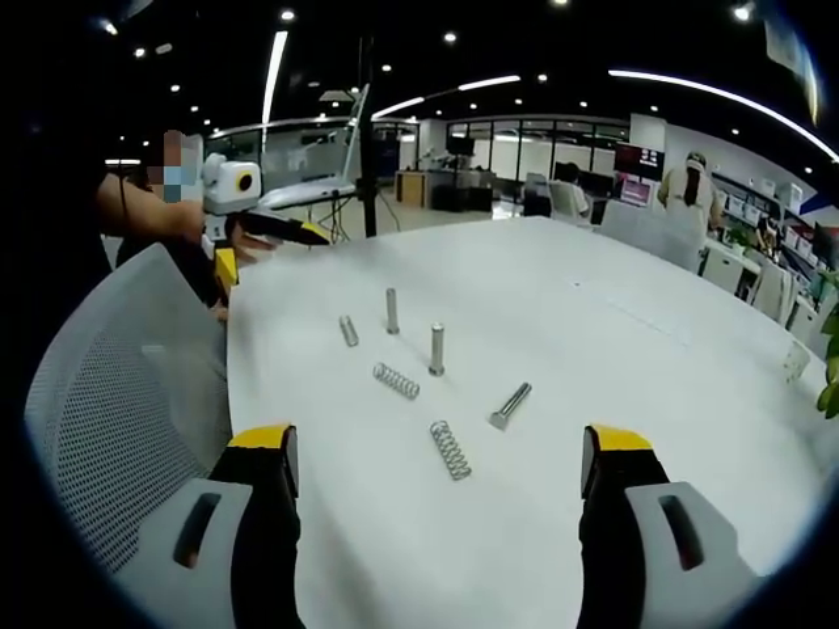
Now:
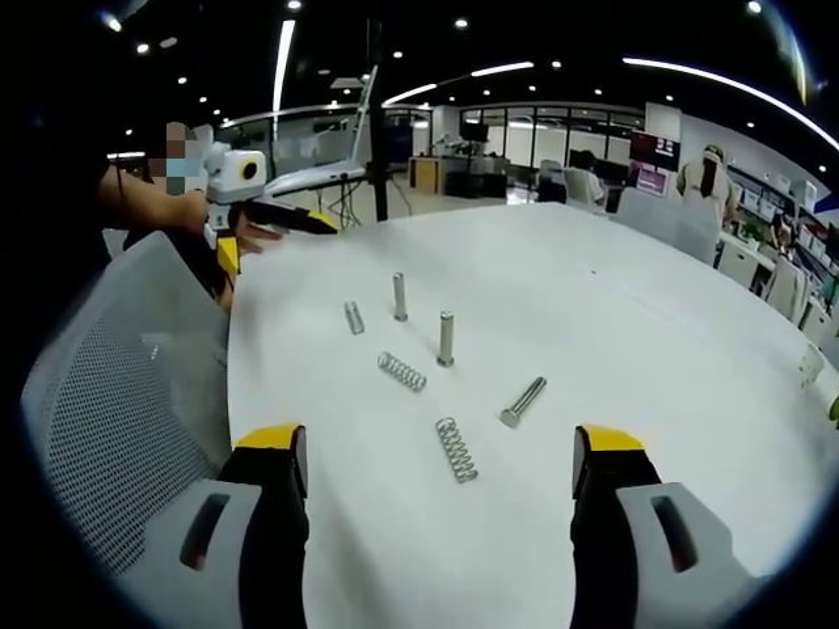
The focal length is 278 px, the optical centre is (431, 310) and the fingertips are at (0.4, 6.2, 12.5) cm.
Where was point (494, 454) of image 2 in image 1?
[485, 454]
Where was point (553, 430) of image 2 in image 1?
[540, 433]
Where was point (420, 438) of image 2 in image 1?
[413, 442]
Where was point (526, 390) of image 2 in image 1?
[513, 395]
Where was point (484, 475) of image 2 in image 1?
[476, 473]
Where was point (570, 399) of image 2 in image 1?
[556, 402]
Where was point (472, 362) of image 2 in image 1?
[462, 369]
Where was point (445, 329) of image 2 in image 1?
[435, 341]
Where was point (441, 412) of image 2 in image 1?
[434, 416]
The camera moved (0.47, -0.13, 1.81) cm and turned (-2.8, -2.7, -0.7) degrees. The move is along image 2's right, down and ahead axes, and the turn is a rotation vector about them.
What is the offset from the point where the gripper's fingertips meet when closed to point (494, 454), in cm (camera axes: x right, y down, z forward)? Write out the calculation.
Same point in image 1: (485, 454)
Lens distortion: significant, but it mostly cancels in the depth
Without the rotation = (485, 454) rotated by (2.8, 2.7, 0.7) degrees = (496, 439)
Parallax in y = 439 - 454 = -15 px
Pixels from centre = 439 - 310 = 129 px
Depth = (focal length * move down - pixels from centre * move ahead) / parallax = (278 * (-0.13) - 129 * 1.81) / (-15) = (-36.14 - 233.49) / (-15) = -269.63 / (-15) = 18.0 cm
Right of the camera: about 4.6 cm
Down from the camera: about 10.5 cm
From the fingertips = (right, down, depth) - fingertips = (4.6, 10.5, 18.0) - (0.4, 6.2, 12.5) = (4.2, 4.3, 5.5) cm
If I closed now, would that point be between the fingertips? no
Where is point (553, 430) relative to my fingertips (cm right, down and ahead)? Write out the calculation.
Same point in image 1: (540, 433)
Lens distortion: too large to triangulate
Estimated depth: about 19.9 cm
Right of the camera: about 10.2 cm
Down from the camera: about 10.0 cm
From the fingertips = (right, down, depth) - fingertips = (10.2, 10.0, 19.9) - (0.4, 6.2, 12.5) = (9.8, 3.8, 7.4) cm
If I closed now, would that point be between the fingertips? no
